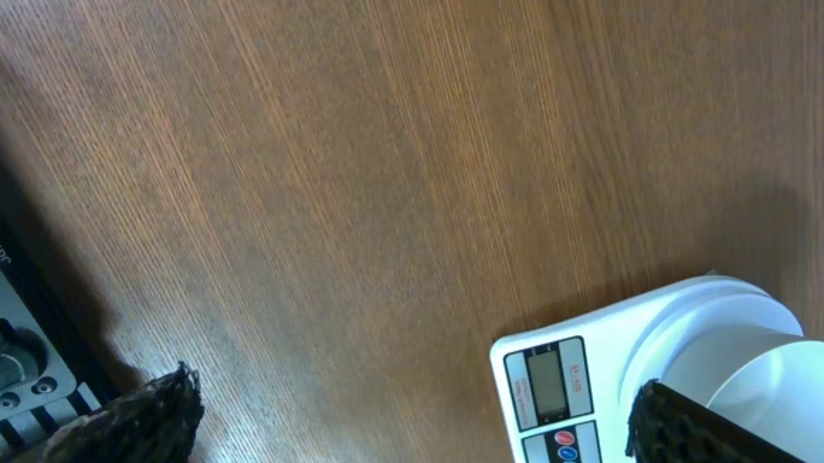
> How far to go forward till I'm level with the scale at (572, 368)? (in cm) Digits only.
17.6
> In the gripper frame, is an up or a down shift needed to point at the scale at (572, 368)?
down
